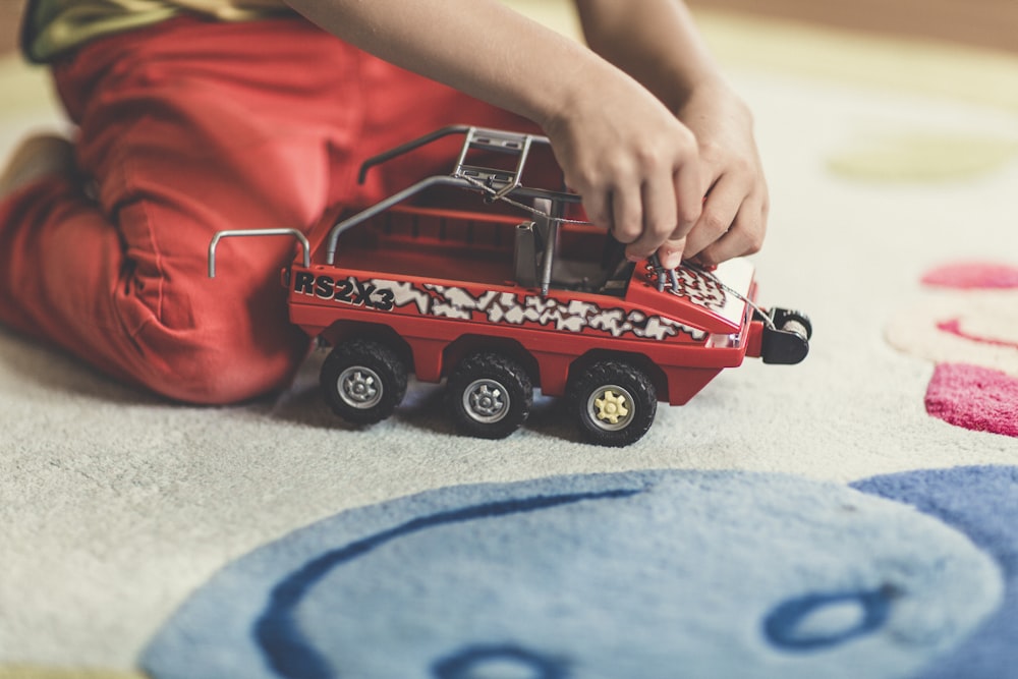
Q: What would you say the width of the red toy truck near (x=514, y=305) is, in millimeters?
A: 169
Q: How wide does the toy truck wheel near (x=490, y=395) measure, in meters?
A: 0.049
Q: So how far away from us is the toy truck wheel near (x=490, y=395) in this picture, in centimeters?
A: 92.8
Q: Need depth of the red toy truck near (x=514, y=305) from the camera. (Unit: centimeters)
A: 91.0
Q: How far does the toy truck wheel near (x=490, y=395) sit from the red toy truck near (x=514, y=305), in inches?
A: 2.2
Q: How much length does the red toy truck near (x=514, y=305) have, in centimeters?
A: 34.1
